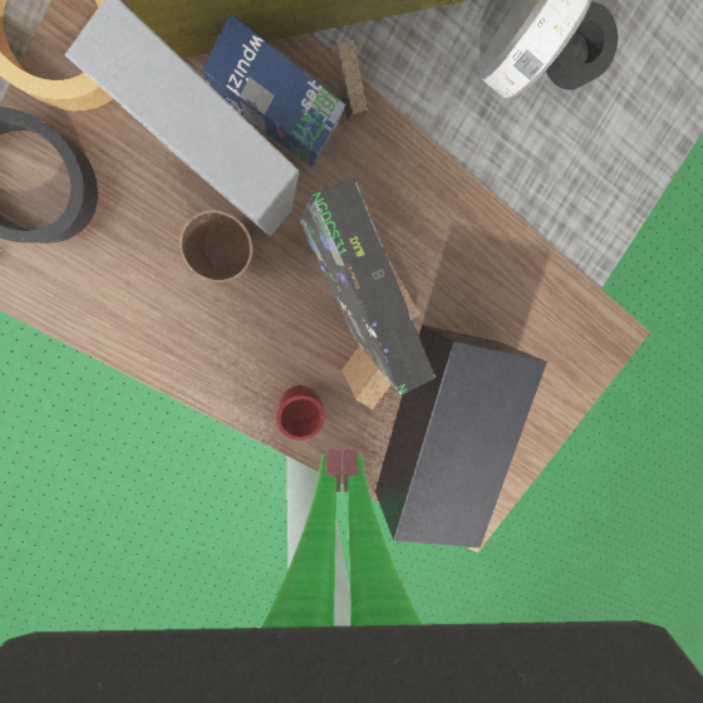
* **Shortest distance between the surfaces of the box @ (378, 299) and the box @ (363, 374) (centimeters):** 1.0
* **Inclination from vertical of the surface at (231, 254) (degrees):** 90
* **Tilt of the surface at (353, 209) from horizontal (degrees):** 0
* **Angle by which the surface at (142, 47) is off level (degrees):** 0
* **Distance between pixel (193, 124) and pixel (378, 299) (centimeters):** 11.6
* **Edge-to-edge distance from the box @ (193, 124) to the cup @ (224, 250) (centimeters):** 0.7
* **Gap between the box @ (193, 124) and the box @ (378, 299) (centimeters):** 1.0
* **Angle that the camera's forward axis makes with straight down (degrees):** 18
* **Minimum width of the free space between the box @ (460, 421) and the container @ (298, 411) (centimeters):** 8.3
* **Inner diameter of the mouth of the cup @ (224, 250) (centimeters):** 4.8
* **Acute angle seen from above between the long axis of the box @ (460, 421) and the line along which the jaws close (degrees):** 77
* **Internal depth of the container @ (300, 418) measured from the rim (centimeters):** 3.0
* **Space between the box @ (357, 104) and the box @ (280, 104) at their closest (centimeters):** 0.9
